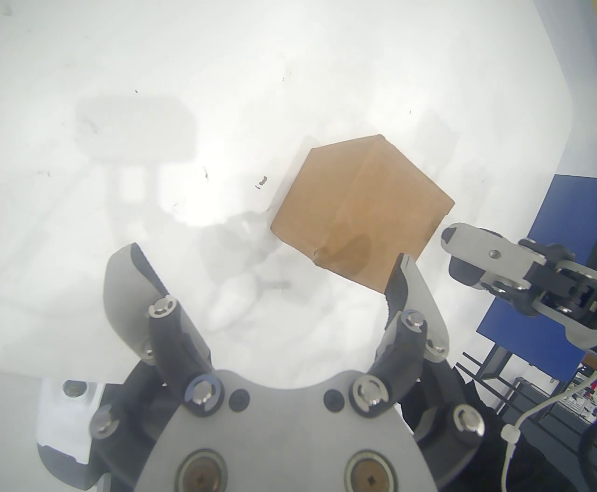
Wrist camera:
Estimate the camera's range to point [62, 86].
Close to 0.120 metres.
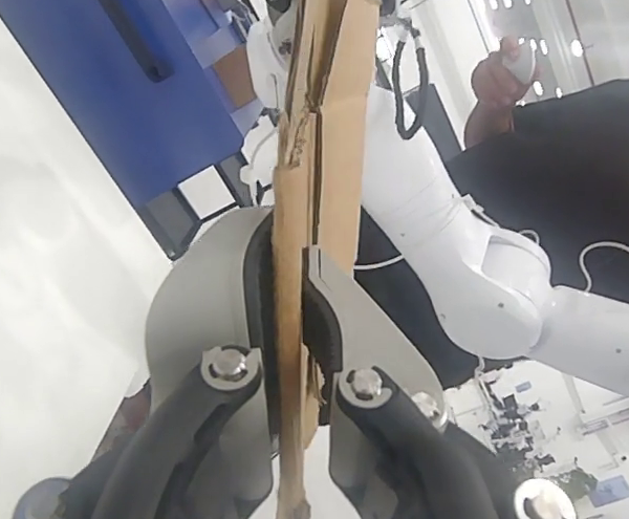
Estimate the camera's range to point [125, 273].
Close to 0.571 metres.
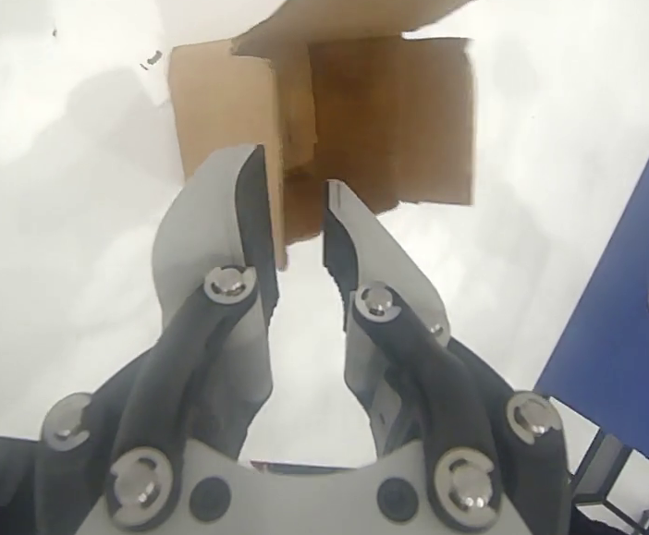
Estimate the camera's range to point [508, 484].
Close to 0.074 metres.
